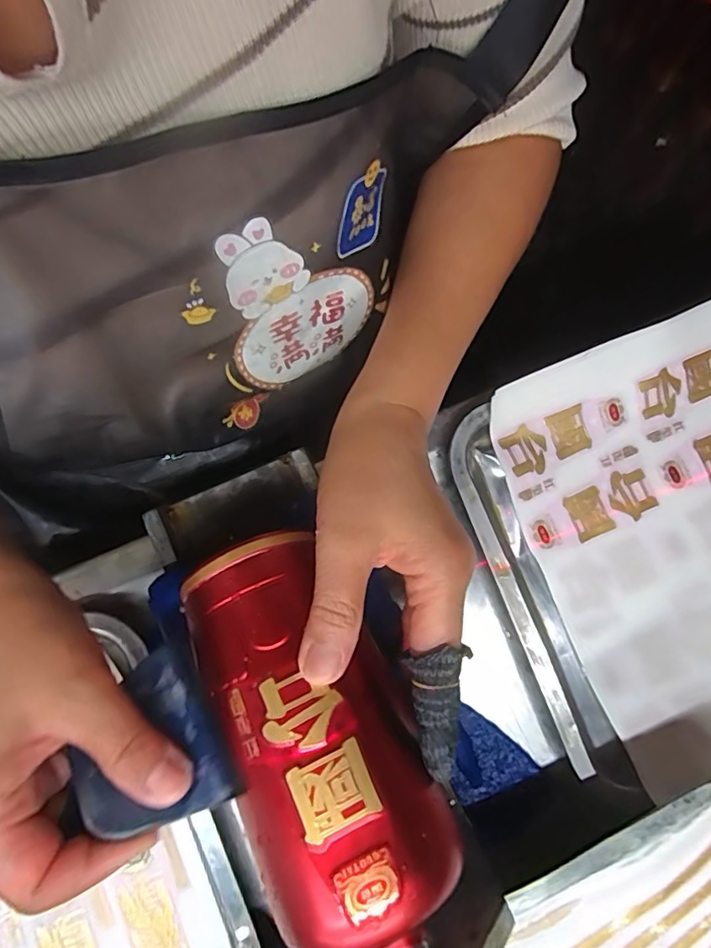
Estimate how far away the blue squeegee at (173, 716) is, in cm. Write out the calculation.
Opposite edges: (156, 649), (213, 808)
Physical span ≈ 7.2 cm
Span in the image = √((213 - 156)² + (808 - 649)²) = 169 px
Focal length ≈ 530 px
Distance = focal length · physical span / span in the image = 530 · 7.2 / 169 = 22.6 cm
